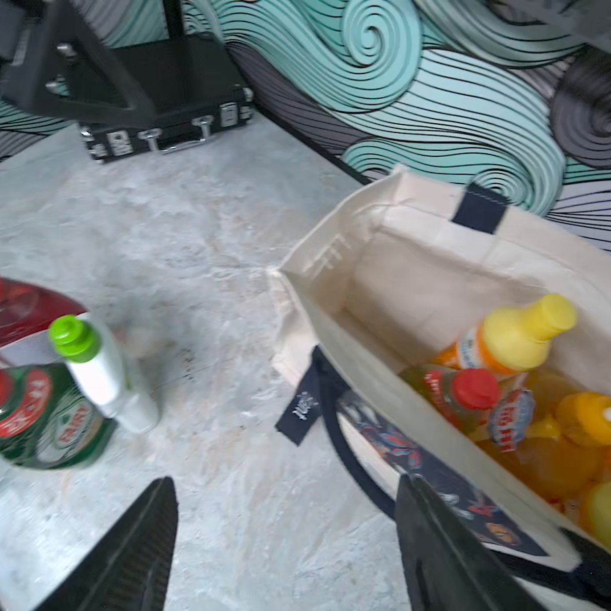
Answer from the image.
1. Would a 0.3 m advance of the TCP along its approach vector fall short of the red bottle seen at (14, 316)? Answer yes or no.
No
2. How far ahead, along the approach direction, is the yellow caps seen at (522, 330) from the gripper fingers? I need it in m. Round it.
0.18
3. Looking at the gripper, is the red bottle seen at (14, 316) off to its left or its right?
left
4. How far must I translate sideways so my jaws align with the white bottle seen at (109, 381)? I need it in m. Round it. Use signs: + is right.
-0.15
